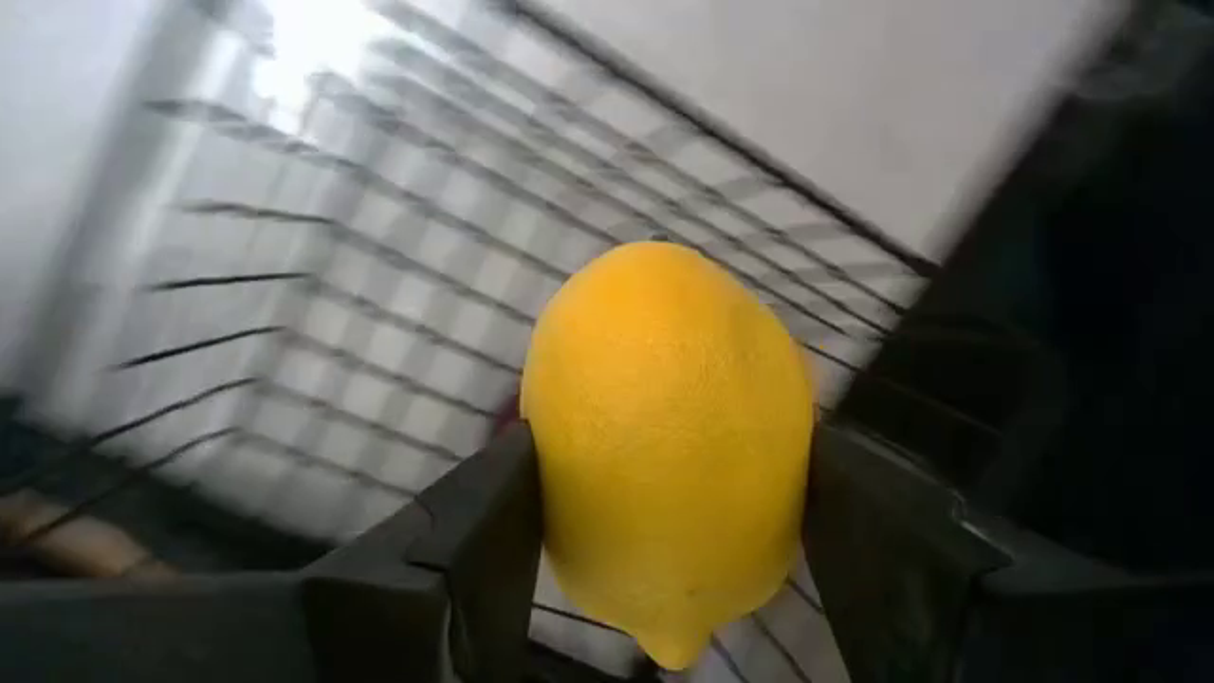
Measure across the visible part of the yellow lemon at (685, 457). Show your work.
True size ~ 4.0 cm
Edge pixels: (539, 457), (809, 457)
Size in pixels = 809 - 539 = 270 px
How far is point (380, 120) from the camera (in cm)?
25.3
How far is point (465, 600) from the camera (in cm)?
6.7
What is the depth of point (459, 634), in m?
0.066
